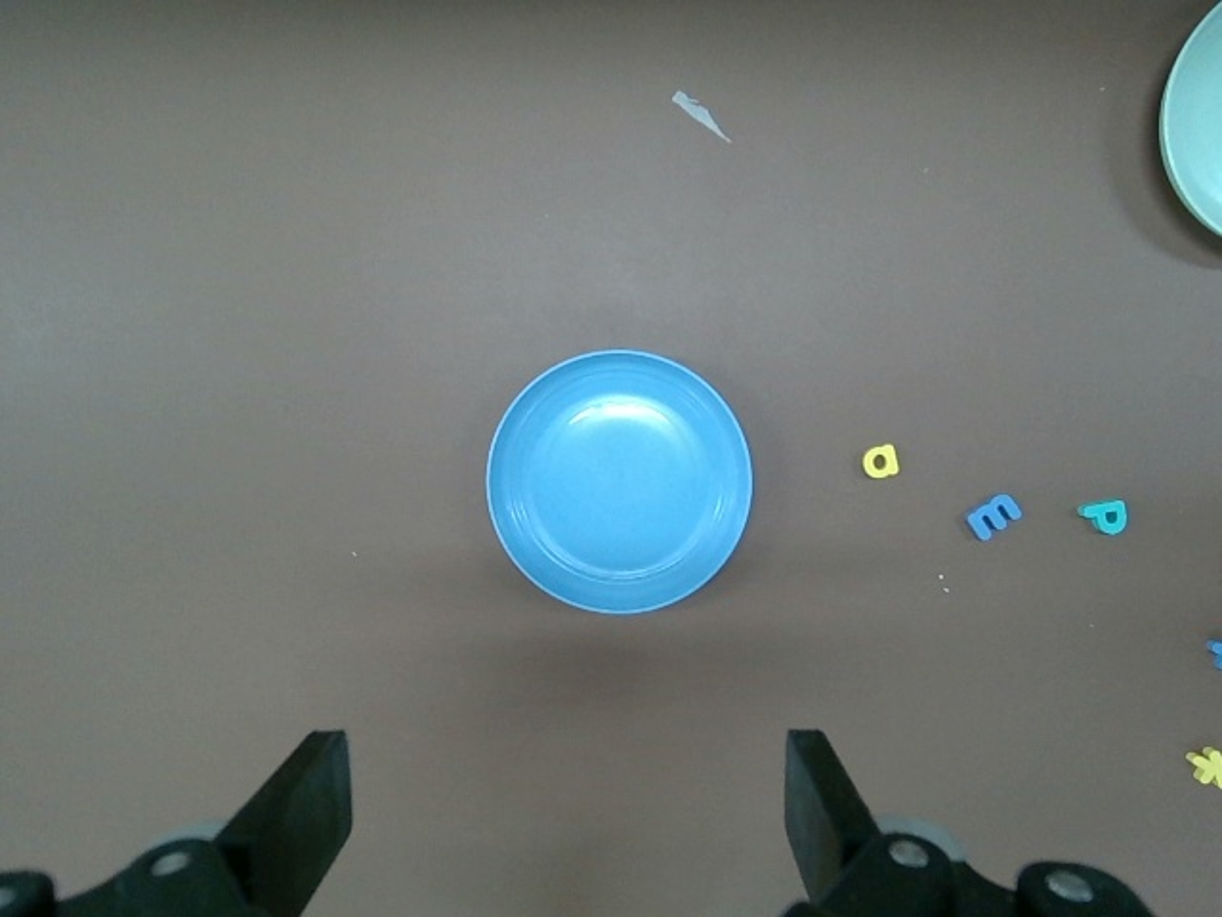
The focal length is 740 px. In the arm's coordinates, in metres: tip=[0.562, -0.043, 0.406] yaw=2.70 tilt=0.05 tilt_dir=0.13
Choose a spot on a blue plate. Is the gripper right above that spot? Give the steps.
Blue plate: pixel (617, 459)
Spot straight below the gripper: (627, 486)
Offset right in the image ≈ -0.007 m
Offset up in the image ≈ 0.021 m
Image right, in the arm's axes = (cos(yaw), sin(yaw)) = (cos(2.70), sin(2.70)) = (-0.904, 0.427)
Image up, in the arm's axes = (-sin(yaw), cos(yaw)) = (-0.427, -0.904)
Move = offset right × image right + offset up × image up = -0.007 × (-0.904, 0.427) + 0.021 × (-0.427, -0.904) = (-0.003, -0.022) m
Goal = tip + move = (0.562, -0.043) + (-0.003, -0.022) = (0.559, -0.065) m
Distance to move = √((-0.003)² + (-0.022)²) = 0.022 m
Lined up (within 0.02 m)? 0.022 ≥ 0.02, so no
